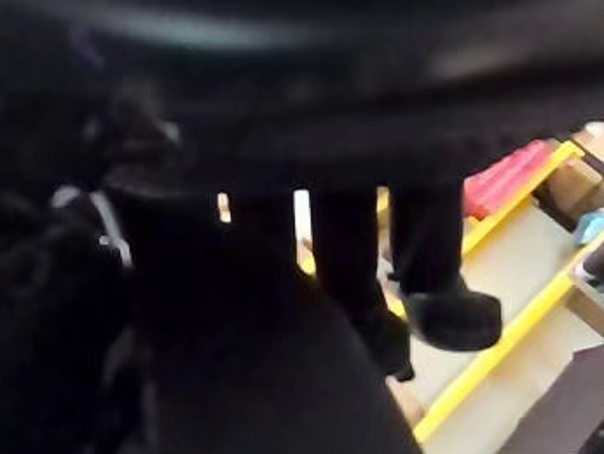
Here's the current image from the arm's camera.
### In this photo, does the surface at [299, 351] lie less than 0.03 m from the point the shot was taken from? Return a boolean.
false

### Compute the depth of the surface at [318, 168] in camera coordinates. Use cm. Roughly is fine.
about 7 cm

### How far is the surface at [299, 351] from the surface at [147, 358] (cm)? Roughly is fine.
about 2 cm

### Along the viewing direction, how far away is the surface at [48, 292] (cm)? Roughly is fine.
about 6 cm

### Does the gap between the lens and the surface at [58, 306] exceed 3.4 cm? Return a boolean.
true

